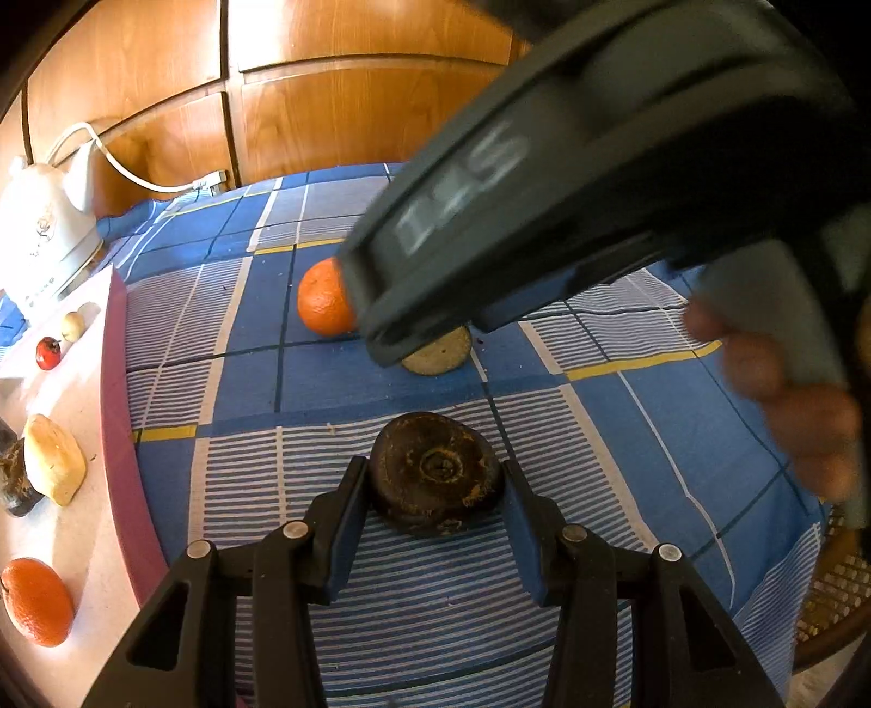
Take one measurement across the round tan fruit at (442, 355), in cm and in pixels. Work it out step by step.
True span: about 3.1 cm
Edge pixels: (412, 373), (471, 340)
Apparent span = sqrt((471 - 412)^2 + (373 - 340)^2) = 68 px
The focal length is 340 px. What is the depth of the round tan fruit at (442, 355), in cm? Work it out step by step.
Distance from the camera = focal length * true span / apparent span = 340 * 3.1 / 68 = 15.5 cm
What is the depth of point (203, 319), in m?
0.17
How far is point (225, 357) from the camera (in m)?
0.15
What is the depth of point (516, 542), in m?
0.09
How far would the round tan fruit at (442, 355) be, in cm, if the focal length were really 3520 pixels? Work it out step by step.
Distance from the camera = focal length * true span / apparent span = 3520 * 3.1 / 68 = 160.5 cm
